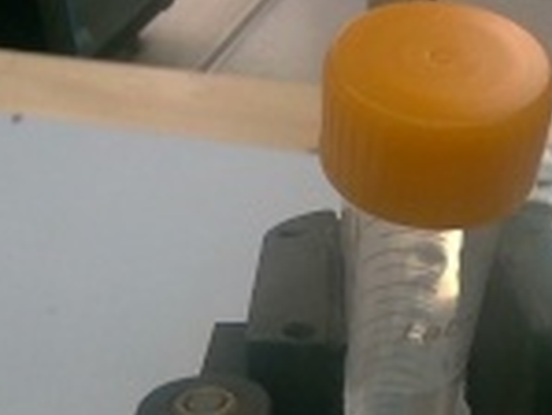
Input: does the point at x=539, y=383 sit closer to the lens than the point at x=131, y=301 does
[a] Yes
[b] No
Output: a
Input: What distance separates the orange cap at pixel x=435, y=105 from the camera?
[a] 248 mm
[b] 61 mm
[c] 30 mm
[d] 123 mm
Output: b
Input: I want to know how far the point at x=509, y=361 is from the camera.
[a] 80 mm
[b] 236 mm
[c] 405 mm
[d] 138 mm
Output: a
Input: Give me the range from the camera to the point at x=461, y=213.
[a] 65 mm
[b] 46 mm
Output: a
Input: Which is the far one, the point at x=250, y=276 or the point at x=313, y=357?
[a] the point at x=250, y=276
[b] the point at x=313, y=357
Output: a
Input: How far does the camera sit from the point at x=368, y=327?
[a] 41 mm
[b] 81 mm
[c] 21 mm
Output: b
Input: Measure the straight-line distance from the point at x=250, y=276 to the point at x=131, y=301.
[a] 30 mm
[b] 44 mm
Output: b
Input: What is the true 3D distance from the orange cap at pixel x=435, y=105 to the point at x=539, y=383?
[a] 30 mm
[b] 61 mm
Output: a
